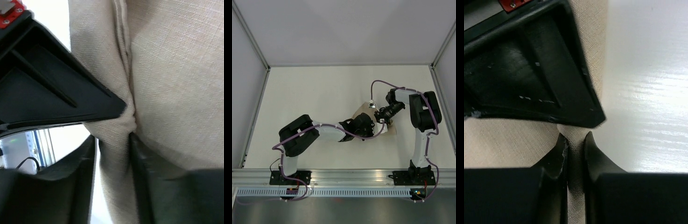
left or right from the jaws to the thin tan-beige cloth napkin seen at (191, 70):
Right.
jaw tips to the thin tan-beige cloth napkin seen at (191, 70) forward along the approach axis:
0.7 centimetres.
